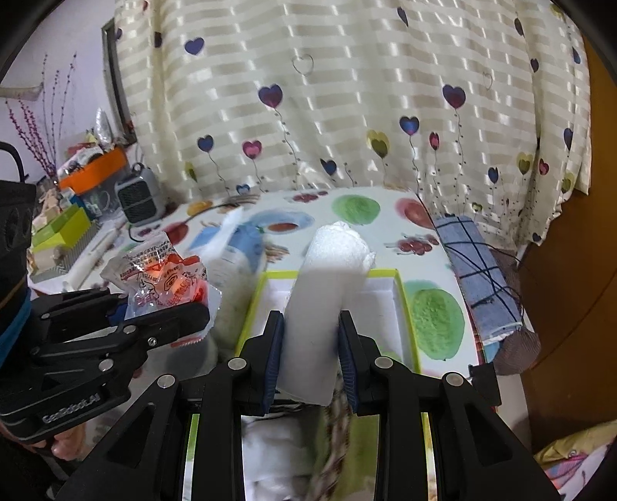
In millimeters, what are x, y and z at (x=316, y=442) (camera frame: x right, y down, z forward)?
(7, 128, 129)

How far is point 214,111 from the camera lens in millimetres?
468

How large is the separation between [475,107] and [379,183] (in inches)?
13.78

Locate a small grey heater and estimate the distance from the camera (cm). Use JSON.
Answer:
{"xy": [141, 196], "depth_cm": 44.1}

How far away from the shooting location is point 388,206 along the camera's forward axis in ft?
1.294

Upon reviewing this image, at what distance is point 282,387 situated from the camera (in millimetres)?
104

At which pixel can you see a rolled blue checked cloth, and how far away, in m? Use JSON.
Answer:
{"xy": [474, 277], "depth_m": 0.464}

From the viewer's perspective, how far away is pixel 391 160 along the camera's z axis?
1.752 ft

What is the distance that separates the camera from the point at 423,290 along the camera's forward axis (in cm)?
25.6

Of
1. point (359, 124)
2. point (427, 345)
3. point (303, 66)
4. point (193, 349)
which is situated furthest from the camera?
point (359, 124)

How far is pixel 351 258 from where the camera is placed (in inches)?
5.08

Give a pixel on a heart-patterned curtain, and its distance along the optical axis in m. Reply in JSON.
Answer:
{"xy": [347, 96], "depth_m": 0.444}

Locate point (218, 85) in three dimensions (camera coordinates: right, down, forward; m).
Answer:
(-0.212, -0.416, 0.429)

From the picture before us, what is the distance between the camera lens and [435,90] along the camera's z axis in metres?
0.401

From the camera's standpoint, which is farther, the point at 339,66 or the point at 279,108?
the point at 279,108

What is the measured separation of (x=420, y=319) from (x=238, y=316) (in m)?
0.190

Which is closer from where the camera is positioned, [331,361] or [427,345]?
[331,361]

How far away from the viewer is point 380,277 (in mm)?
252

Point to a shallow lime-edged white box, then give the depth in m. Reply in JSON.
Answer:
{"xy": [401, 293], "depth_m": 0.225}

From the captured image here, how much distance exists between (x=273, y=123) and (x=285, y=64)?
0.529 feet

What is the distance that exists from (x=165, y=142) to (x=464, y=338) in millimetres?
744
